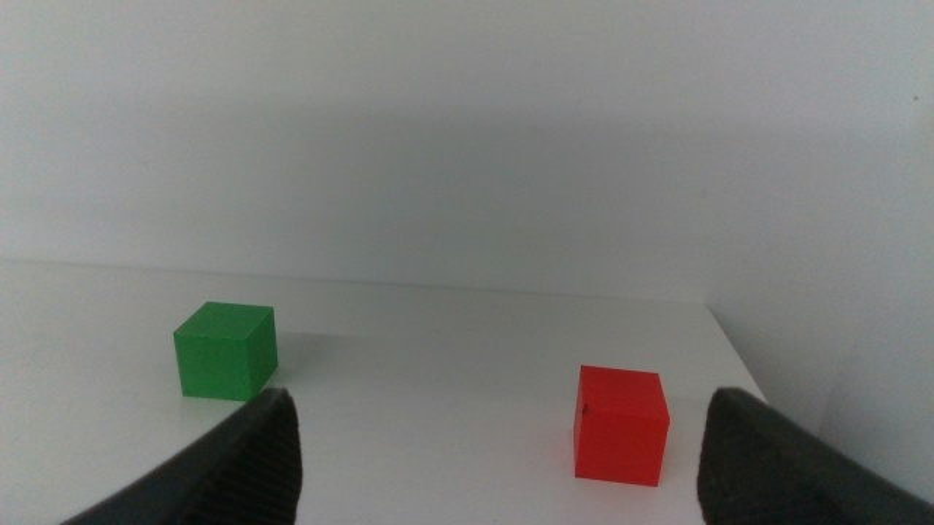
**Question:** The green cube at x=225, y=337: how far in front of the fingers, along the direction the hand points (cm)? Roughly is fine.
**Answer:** Approx. 30cm

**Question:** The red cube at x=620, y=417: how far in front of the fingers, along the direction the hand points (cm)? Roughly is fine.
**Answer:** Approx. 23cm

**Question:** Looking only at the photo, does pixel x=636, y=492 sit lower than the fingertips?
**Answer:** Yes

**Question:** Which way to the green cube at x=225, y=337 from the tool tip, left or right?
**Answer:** Left

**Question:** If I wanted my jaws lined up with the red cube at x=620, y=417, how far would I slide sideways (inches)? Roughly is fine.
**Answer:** Right: 3in

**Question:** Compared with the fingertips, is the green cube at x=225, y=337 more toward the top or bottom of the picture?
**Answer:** Top

